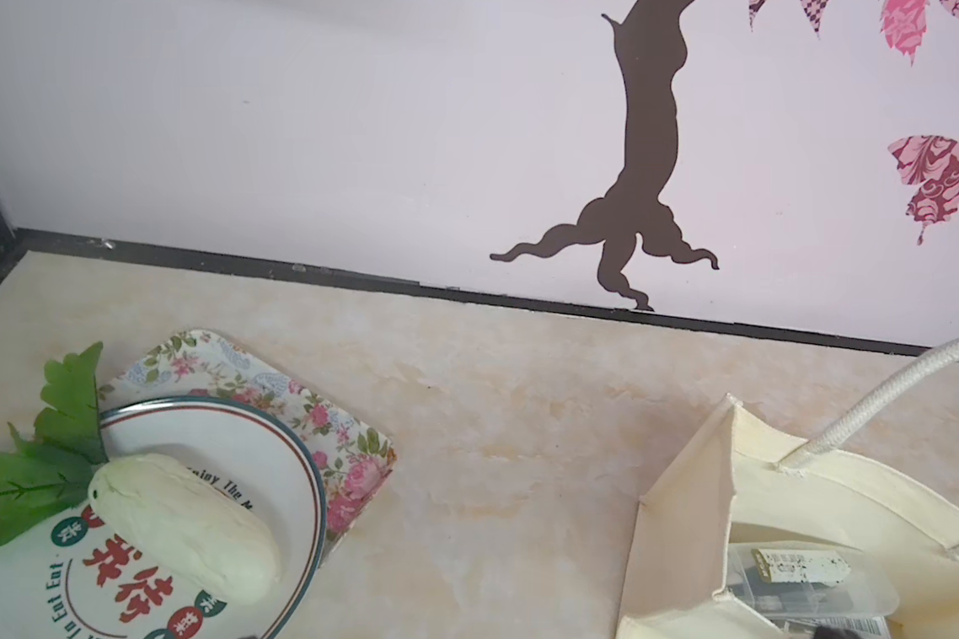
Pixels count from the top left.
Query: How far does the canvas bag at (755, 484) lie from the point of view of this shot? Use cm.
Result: 37.6cm
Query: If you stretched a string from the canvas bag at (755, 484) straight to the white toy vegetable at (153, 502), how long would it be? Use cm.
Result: 37.1cm
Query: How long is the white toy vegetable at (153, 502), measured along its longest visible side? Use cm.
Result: 12.5cm
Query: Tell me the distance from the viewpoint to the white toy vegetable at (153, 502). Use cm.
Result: 32.7cm
